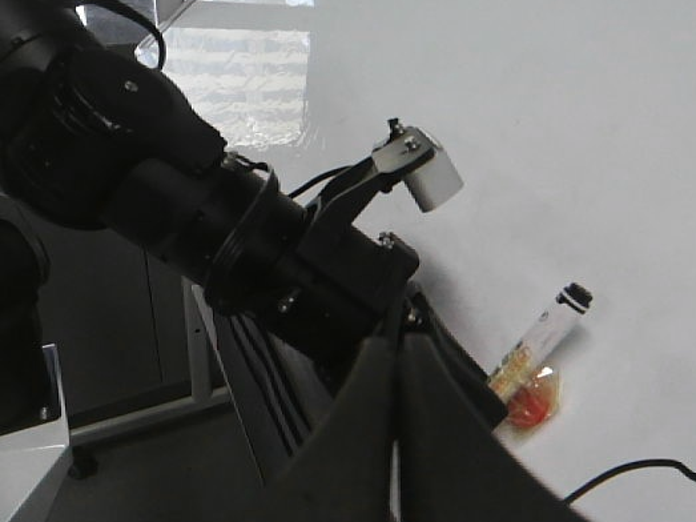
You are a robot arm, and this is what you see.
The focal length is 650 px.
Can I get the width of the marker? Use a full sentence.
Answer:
Width-wise, the marker comes in at 16 millimetres.
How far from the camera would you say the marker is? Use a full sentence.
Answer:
The estimated depth of the marker from the camera is 337 millimetres.
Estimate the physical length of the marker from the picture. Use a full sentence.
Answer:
At full length, the marker measures close to 71 millimetres.
